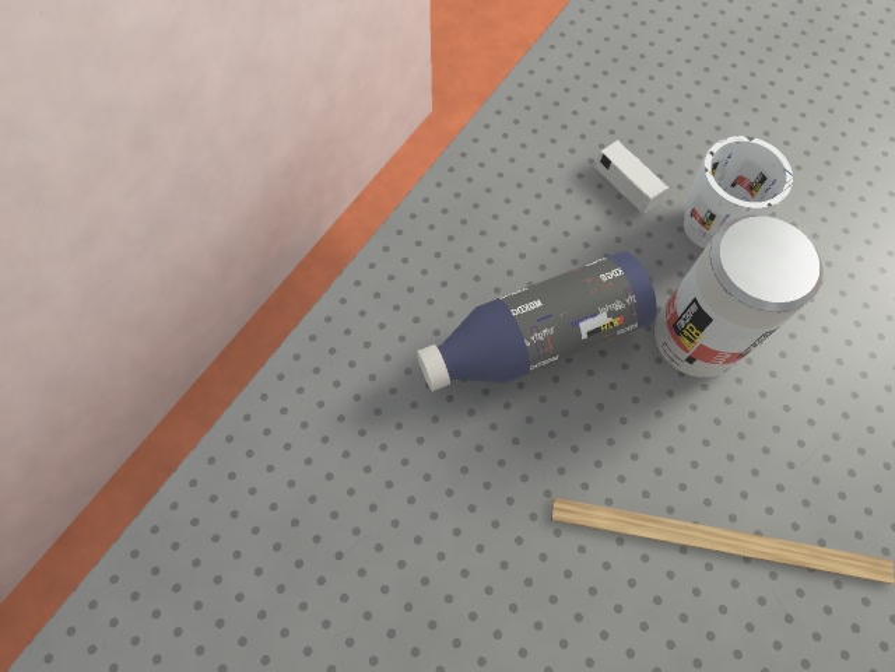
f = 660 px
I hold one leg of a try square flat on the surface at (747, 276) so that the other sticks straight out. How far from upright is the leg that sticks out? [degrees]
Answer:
0 deg
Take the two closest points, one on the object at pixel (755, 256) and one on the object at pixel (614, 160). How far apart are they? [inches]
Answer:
3.2 inches
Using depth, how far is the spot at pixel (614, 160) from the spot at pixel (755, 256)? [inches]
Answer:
7.3 inches
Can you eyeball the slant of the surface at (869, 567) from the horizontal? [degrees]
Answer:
0 deg
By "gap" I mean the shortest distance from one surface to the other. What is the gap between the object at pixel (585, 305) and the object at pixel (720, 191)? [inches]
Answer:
2.8 inches
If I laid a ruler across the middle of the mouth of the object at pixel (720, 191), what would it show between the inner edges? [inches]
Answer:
2.1 inches
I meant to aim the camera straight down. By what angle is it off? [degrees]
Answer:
23 deg
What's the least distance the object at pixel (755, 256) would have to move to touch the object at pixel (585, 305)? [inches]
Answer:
0.3 inches
